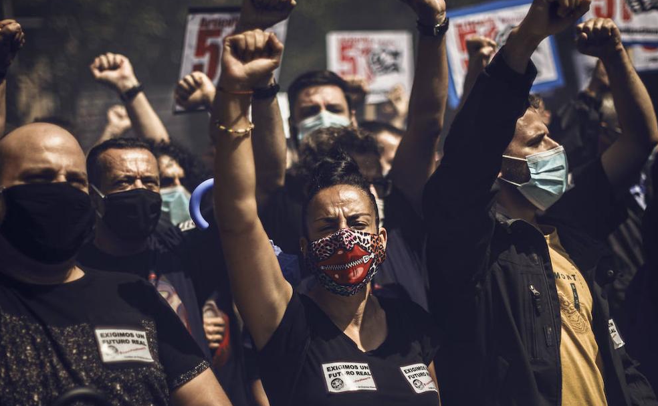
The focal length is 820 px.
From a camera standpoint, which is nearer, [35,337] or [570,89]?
[35,337]

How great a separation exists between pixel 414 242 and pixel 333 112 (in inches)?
51.7

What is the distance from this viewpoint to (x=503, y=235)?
311cm

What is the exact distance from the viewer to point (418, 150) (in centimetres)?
364

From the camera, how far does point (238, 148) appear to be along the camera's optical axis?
2.53 m

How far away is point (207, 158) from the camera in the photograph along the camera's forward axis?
17.8ft

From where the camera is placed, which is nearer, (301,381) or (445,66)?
(301,381)

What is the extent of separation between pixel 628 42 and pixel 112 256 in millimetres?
4740

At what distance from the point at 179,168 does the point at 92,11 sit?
45.1 feet

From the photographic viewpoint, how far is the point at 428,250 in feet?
9.91

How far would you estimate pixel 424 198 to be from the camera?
2.97 metres

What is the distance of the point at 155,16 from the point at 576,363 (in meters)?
16.7

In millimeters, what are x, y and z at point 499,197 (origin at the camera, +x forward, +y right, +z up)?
(3392, 715, 22)

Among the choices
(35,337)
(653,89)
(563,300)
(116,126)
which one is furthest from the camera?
(653,89)

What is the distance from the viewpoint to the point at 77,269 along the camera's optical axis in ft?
8.90

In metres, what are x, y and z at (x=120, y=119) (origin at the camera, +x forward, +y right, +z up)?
(6.09, -1.54, 0.62)

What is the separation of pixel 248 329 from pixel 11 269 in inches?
30.3

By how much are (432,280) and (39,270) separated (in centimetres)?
138

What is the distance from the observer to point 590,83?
5.57m

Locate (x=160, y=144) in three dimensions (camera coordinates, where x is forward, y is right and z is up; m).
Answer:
(4.72, -0.97, 0.33)

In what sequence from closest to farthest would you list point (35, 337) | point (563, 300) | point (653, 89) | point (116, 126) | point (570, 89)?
1. point (35, 337)
2. point (563, 300)
3. point (116, 126)
4. point (653, 89)
5. point (570, 89)

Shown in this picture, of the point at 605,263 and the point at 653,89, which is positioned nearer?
the point at 605,263

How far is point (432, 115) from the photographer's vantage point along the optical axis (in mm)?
3545
